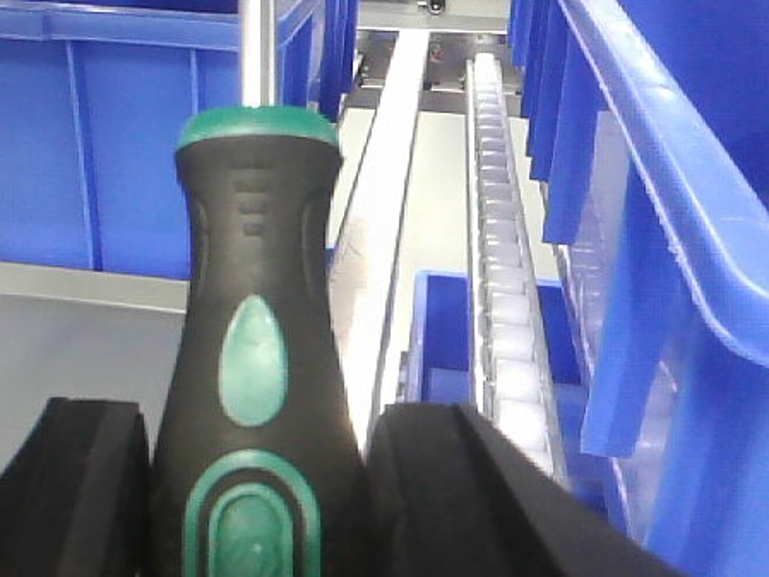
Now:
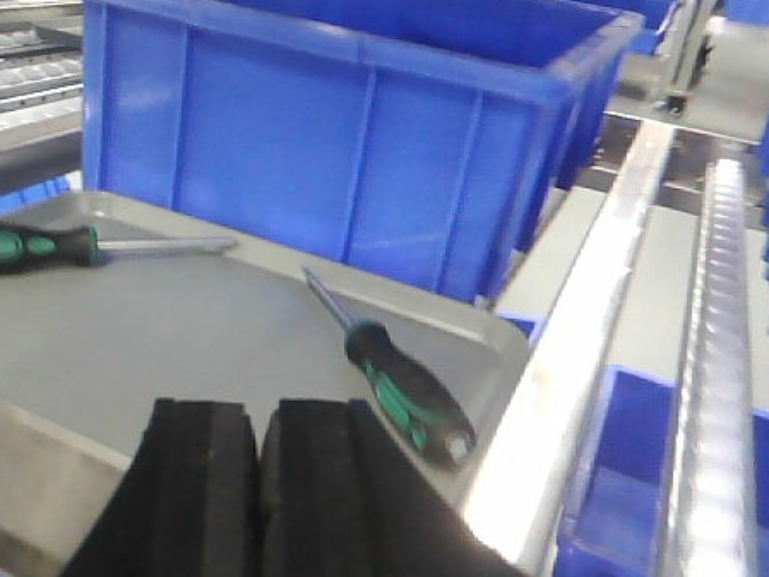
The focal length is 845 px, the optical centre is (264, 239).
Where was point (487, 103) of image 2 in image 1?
[204, 61]
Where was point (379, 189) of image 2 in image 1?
[114, 178]
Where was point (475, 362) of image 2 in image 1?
hidden
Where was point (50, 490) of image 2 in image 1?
out of view
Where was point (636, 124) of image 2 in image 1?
[394, 35]
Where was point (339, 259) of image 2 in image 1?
[92, 266]
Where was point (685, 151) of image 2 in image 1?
[444, 53]
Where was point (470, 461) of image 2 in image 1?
hidden
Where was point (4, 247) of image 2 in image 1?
out of view
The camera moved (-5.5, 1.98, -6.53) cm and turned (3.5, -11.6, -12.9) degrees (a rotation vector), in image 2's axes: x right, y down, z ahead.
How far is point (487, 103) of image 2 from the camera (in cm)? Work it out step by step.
Same point in image 1: (204, 61)
Lens distortion: small
Corrected for the turn = (204, 61) rotated by (-3.5, 11.6, 12.9) degrees = (410, 123)
Parallax in x = 410 - 487 = -77 px
Pixels from centre = 410 - 264 = 146 px
Depth = (focal length * move right - pixels from centre * move ahead) / parallax = (845 * (-5.5) - 146 * (-6.53)) / (-77) = (-4647.5 - (-953.38)) / (-77) = -3694.12 / (-77) = 48.0 cm
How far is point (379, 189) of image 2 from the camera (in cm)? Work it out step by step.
Same point in image 1: (114, 178)
Lens distortion: small
Corrected for the turn = (114, 178) rotated by (-3.5, 11.6, 12.9) degrees = (297, 218)
Parallax in x = 297 - 379 = -82 px
Pixels from centre = 297 - 264 = 33 px
Depth = (focal length * move right - pixels from centre * move ahead) / parallax = (845 * (-5.5) - 33 * (-6.53)) / (-82) = (-4647.5 - (-215.49)) / (-82) = -4432.01 / (-82) = 54.0 cm
